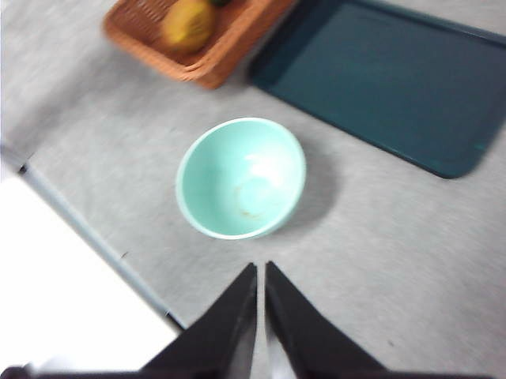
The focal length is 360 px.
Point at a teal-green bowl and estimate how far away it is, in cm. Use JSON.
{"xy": [241, 178], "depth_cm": 38.2}
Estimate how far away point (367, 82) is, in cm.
38.1
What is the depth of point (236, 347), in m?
0.078
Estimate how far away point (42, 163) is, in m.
0.472
